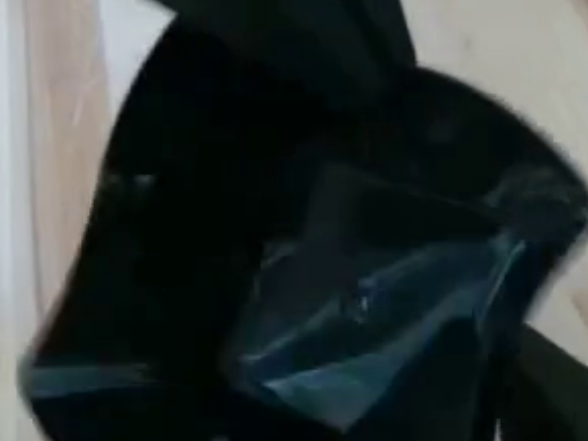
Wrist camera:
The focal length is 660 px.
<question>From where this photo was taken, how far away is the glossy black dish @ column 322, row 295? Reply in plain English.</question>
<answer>0.10 m or so.</answer>
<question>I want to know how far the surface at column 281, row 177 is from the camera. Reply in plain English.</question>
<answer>Roughly 0.10 m.</answer>
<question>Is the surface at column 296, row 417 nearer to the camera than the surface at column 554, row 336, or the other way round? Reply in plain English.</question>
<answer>The surface at column 296, row 417 is nearer.</answer>
